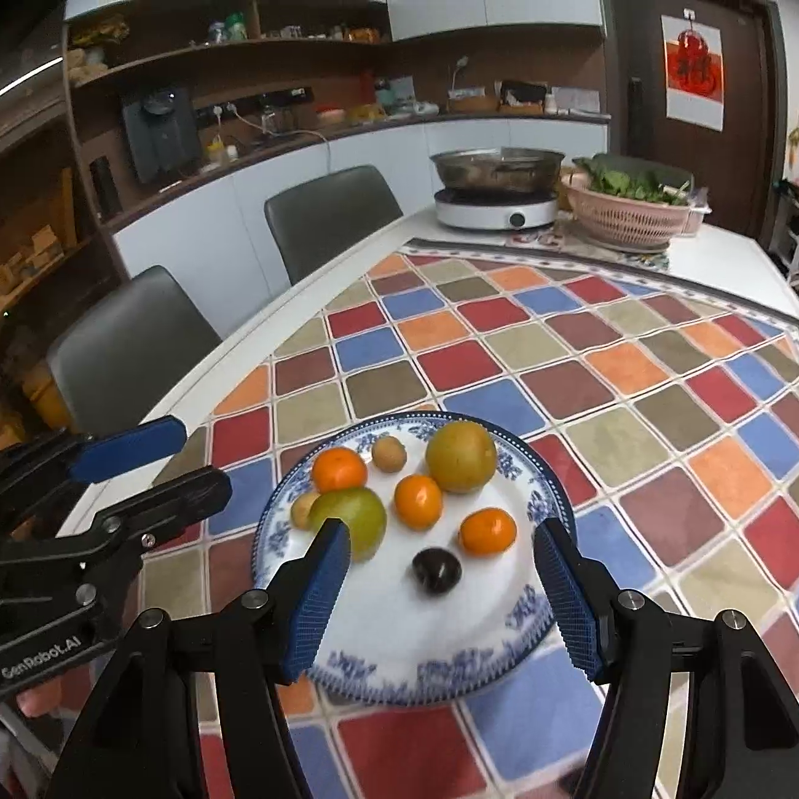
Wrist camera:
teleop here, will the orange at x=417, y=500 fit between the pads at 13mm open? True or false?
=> false
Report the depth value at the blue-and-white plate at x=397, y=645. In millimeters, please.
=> about 193mm
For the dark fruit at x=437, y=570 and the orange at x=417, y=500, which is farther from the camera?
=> the orange
